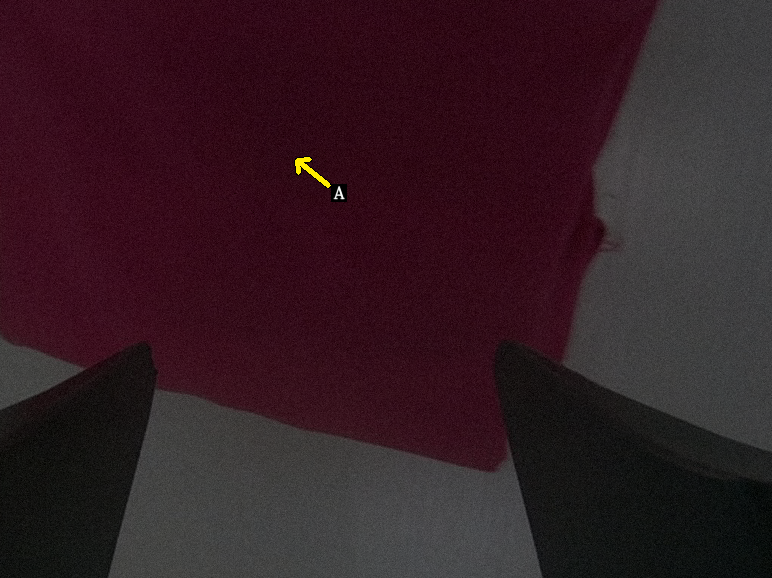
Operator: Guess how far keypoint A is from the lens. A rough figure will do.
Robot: 216 mm
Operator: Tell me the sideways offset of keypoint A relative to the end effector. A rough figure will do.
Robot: left: 8 mm
